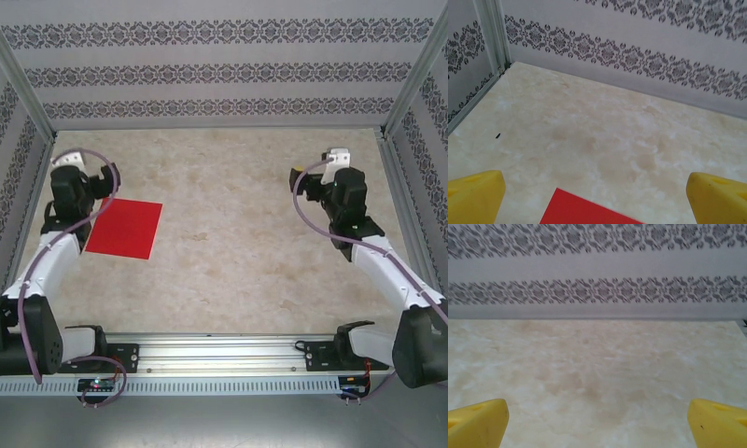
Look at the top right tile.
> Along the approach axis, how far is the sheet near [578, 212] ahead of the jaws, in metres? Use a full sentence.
To be level with the sheet near [578, 212], the gripper must still advance 0.109 metres.
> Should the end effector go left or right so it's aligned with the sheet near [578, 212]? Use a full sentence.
Horizontally, the sheet near [578, 212] is offset from the gripper to the left.
